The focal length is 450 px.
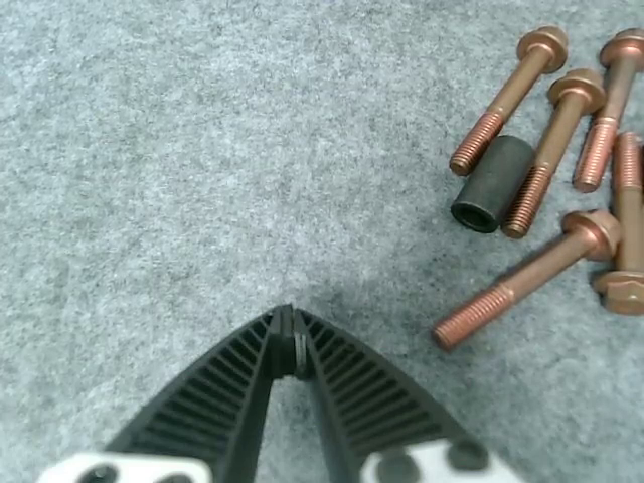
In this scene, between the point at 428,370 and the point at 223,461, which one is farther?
the point at 428,370

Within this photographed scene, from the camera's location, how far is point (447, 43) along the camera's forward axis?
20.5 cm

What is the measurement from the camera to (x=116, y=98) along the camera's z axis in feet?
0.636

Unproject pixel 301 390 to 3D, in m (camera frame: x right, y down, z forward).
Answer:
(-0.006, 0.050, 0.152)

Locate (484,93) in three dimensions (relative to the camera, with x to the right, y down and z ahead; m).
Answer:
(0.070, -0.063, 0.195)

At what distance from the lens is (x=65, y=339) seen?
0.519ft

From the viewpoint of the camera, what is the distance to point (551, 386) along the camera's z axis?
0.502 feet

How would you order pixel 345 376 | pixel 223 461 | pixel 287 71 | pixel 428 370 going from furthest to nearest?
pixel 287 71, pixel 428 370, pixel 345 376, pixel 223 461

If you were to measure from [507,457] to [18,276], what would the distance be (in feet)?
0.591

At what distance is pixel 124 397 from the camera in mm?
151

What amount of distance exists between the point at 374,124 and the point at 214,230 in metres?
0.079

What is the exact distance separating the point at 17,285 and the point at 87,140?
0.206 ft

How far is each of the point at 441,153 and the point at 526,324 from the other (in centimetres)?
7.3

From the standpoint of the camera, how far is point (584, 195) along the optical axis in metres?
0.178

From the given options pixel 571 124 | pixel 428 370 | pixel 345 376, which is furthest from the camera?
pixel 571 124

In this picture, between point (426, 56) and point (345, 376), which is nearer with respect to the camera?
point (345, 376)

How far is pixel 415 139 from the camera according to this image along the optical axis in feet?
0.614

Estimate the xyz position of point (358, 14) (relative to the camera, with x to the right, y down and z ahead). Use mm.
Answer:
(18, -105, 211)

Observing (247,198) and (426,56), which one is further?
(426,56)

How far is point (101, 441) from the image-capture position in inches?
5.76

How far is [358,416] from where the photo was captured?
8.7cm

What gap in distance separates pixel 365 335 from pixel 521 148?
0.088 meters

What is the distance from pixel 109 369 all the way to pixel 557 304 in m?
0.158
